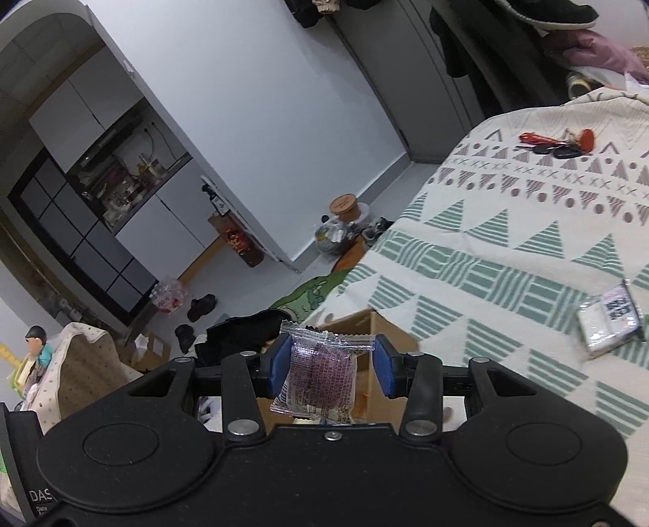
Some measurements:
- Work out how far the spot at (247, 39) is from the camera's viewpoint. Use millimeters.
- 1007 millimeters.
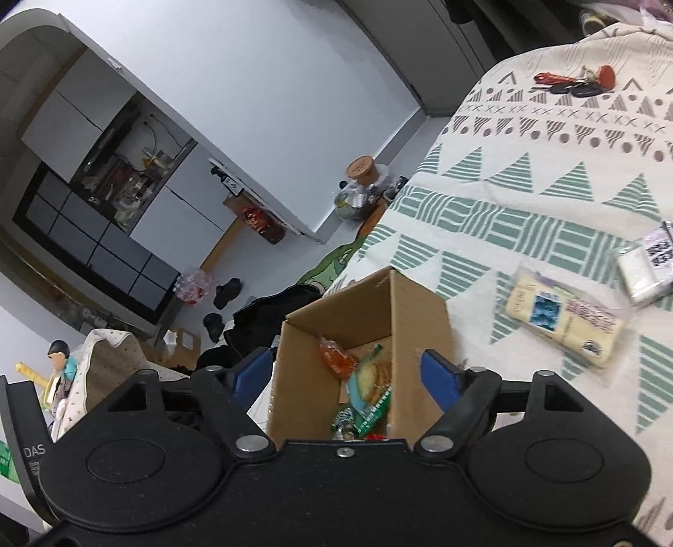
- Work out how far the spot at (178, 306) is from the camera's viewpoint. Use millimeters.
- 2463 millimeters.
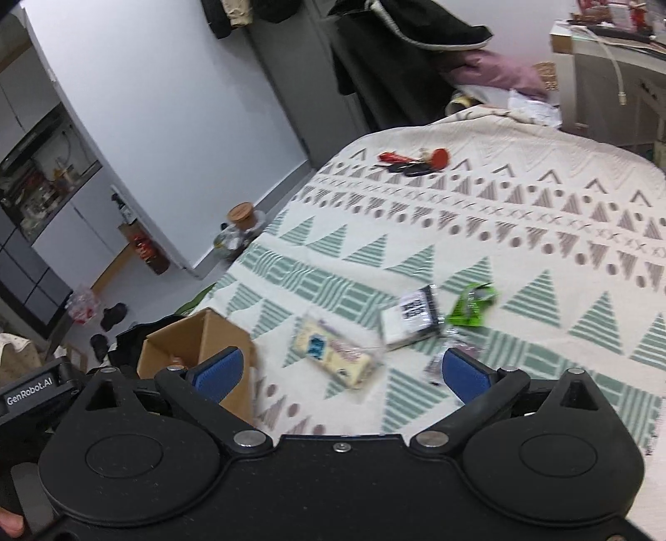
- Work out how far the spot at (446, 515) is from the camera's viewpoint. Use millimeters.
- 36 millimeters.
